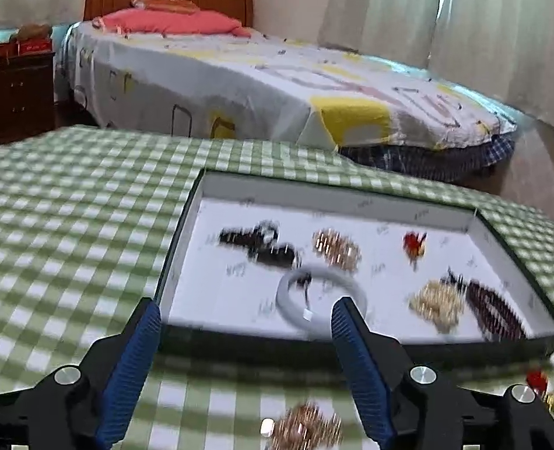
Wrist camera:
> Which is at less depth: point (515, 371) or point (391, 120)?
Point (515, 371)
> What's the range from the camera to point (221, 294)?
258 millimetres
> how far point (307, 369) from point (515, 371)
179 millimetres
> please estimate depth for point (307, 369)
212 millimetres
> How far is point (471, 88) from me, looking through this camera?
1507 millimetres
